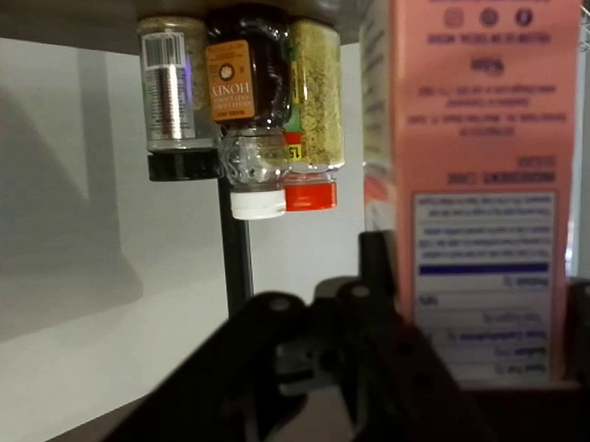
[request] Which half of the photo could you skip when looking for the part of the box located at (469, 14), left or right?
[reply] left
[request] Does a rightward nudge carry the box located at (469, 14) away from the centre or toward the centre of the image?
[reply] away from the centre
